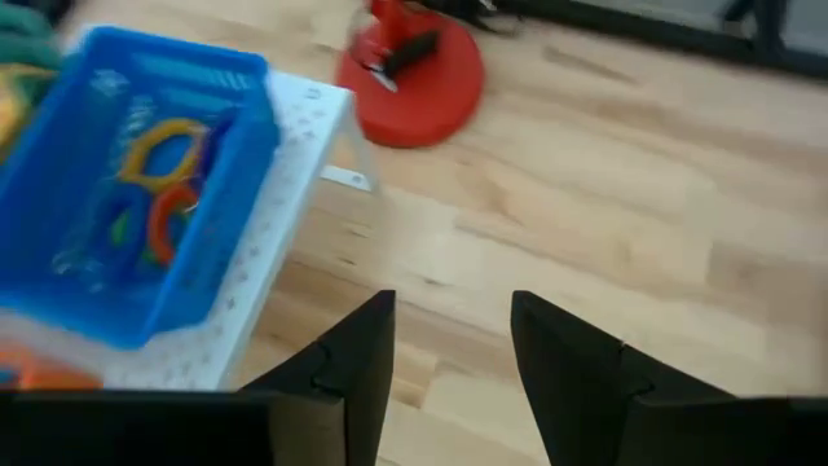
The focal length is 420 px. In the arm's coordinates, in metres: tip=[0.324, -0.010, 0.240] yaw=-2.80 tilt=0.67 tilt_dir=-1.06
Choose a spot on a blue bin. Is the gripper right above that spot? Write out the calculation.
Blue bin: pixel (130, 194)
Going straight down, the gripper lands at: (464, 346)
Offset right in the picture ≈ -0.199 m
Offset up in the picture ≈ 0.082 m
Picture right, in the arm's axes = (cos(yaw), sin(yaw)) = (cos(-2.80), sin(-2.80)) = (-0.942, -0.335)
Picture up, in the arm's axes = (-sin(yaw), cos(yaw)) = (0.335, -0.942)
Move = offset right × picture right + offset up × picture up = -0.199 × (-0.942, -0.335) + 0.082 × (0.335, -0.942) = (0.215, -0.011) m
Target = tip + move = (0.324, -0.010) + (0.215, -0.011) = (0.539, -0.021) m
Distance to move = √(0.215² + (-0.011)²) = 0.215 m
Lined up (within 0.02 m)? 0.215 ≥ 0.02, so no
